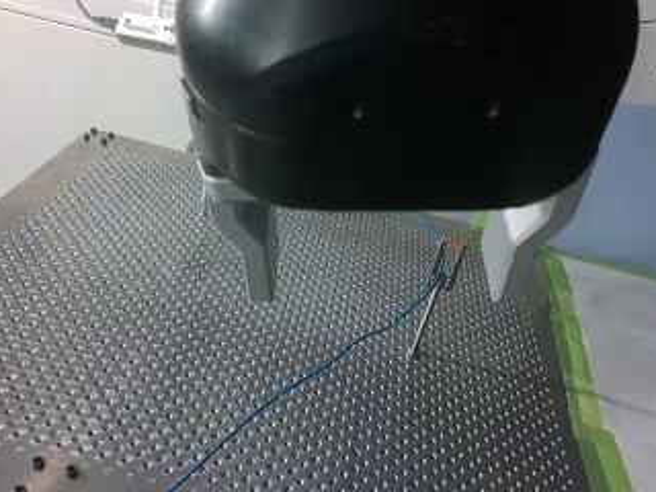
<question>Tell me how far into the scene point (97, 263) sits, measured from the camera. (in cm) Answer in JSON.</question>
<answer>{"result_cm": 80}</answer>
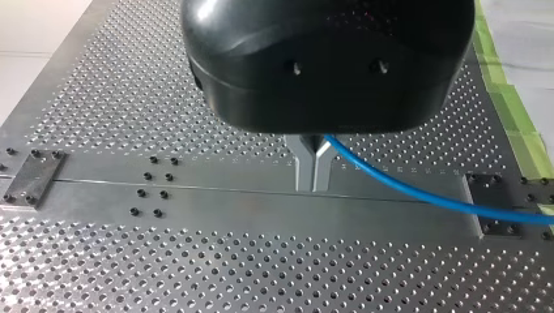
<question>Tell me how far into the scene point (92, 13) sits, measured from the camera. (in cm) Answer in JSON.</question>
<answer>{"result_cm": 83}</answer>
